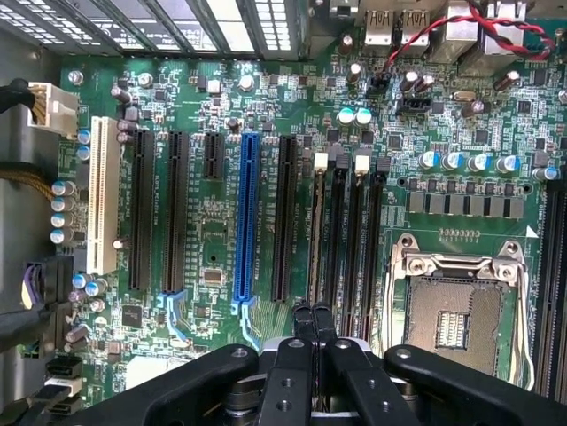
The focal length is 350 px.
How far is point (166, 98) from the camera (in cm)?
19.8
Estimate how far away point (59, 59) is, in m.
0.203
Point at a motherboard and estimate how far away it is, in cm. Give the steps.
Pixel: (260, 188)
Edges: (60, 227), (545, 207)
Size in the image = √((545 − 60)² + (227 − 207)²) = 485 px
Physical size ≈ 27.1 cm
Distance from the camera = focal length × physical size ÷ size in the image = 350 × 27.1 ÷ 485 = 19.6 cm
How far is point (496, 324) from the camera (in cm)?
18.9
